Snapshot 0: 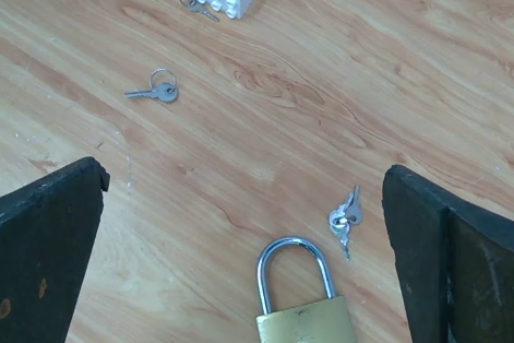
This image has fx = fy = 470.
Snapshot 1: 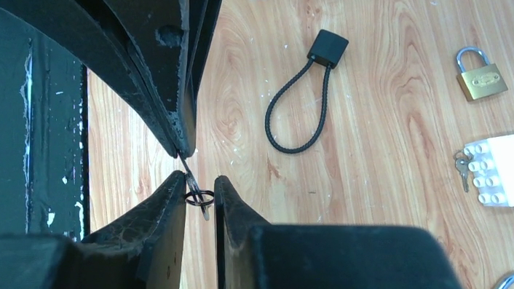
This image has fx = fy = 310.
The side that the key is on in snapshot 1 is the right.
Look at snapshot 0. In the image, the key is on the left.
